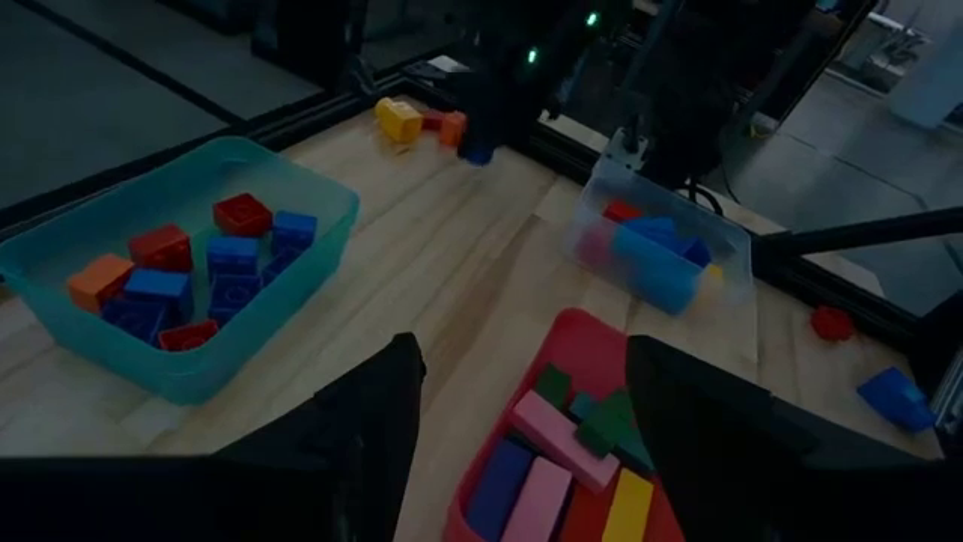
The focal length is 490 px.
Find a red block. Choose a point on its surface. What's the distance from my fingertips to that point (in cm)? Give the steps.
Where the fingertips would meet: pixel (530, 360), depth ≈ 11.0 cm
Red block: pixel (243, 216), depth ≈ 38.1 cm
Forward = object depth − fingertip depth = 38.1 − 11.0 = 27.1 cm
Right of the fingertips ≈ -20.0 cm
Down from the fingertips ≈ -6.6 cm
Straight-line distance = √(forward² + right² + down²) = √(27.1² + (-20.0)² + (-6.6)²) = 34.3 cm
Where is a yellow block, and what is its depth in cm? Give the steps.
Position in the image: (629, 497)
Edge pixels: (611, 504), (647, 514)
Span in the image = √((647 − 611)² + (514 − 504)²) = 37 px
Actual span ≈ 2.5 cm
Distance = focal length × actual span ÷ span in the image = 490 × 2.5 ÷ 37 = 33.1 cm
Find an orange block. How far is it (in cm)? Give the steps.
Position in the image: (98, 280)
Edge pixels: (86, 266), (114, 293)
Span in the image = √((114 − 86)² + (293 − 266)²) = 39 px
Actual span ≈ 2.5 cm
Distance = focal length × actual span ÷ span in the image = 490 × 2.5 ÷ 39 = 31.4 cm
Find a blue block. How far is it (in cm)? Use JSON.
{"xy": [155, 285], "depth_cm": 30.2}
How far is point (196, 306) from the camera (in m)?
0.336
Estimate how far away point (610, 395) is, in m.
0.359
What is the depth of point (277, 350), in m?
0.338
